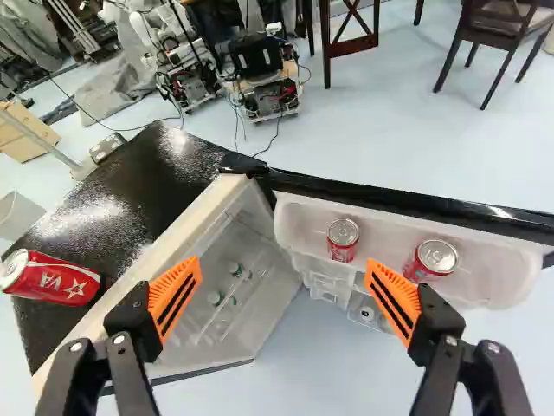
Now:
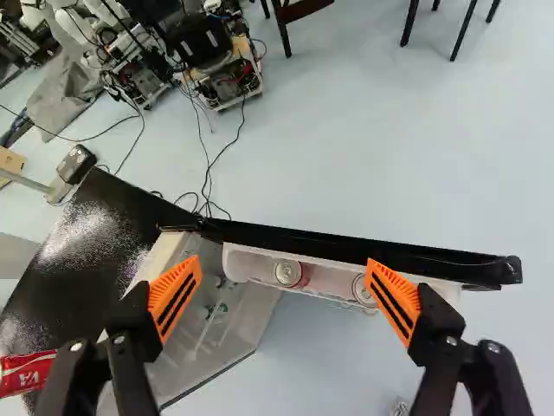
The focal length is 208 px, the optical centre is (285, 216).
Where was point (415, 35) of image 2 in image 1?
[448, 85]
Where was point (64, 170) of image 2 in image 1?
[97, 152]
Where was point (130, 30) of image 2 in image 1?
[191, 42]
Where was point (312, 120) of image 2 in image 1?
[343, 143]
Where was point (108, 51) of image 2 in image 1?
[168, 56]
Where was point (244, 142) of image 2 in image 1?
[274, 152]
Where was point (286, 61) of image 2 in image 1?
[324, 92]
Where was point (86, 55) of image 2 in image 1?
[146, 55]
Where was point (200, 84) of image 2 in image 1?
[244, 97]
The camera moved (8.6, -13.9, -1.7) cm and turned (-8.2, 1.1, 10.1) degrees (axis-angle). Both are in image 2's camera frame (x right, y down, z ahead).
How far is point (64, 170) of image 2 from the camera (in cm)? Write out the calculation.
In image 1: (97, 152)
Lens distortion: too large to triangulate
Depth ≈ 194.1 cm
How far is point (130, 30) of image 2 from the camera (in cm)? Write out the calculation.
In image 1: (191, 42)
Lens distortion: too large to triangulate
Depth ≈ 154.2 cm
